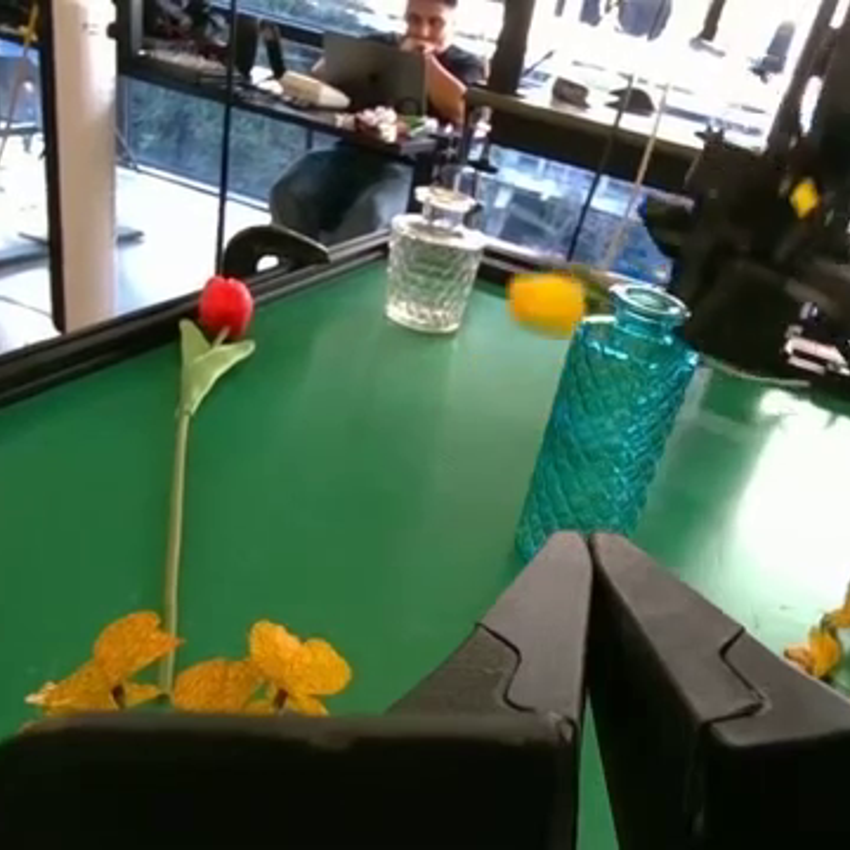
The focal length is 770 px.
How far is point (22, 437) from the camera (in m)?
0.374
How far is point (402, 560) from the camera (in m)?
0.361
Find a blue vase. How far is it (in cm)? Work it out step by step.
Position in the image: (629, 364)
Edges: (553, 410), (661, 450)
Apparent size = √((661 − 553)² + (450 − 410)²) = 115 px
True size ≈ 5.3 cm
Depth = focal length × true size ÷ apparent size = 770 × 5.3 ÷ 115 = 35.5 cm
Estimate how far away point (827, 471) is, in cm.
55.7
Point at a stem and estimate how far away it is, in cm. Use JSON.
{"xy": [182, 421], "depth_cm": 41.2}
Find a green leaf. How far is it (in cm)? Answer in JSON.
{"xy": [220, 357], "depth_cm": 47.2}
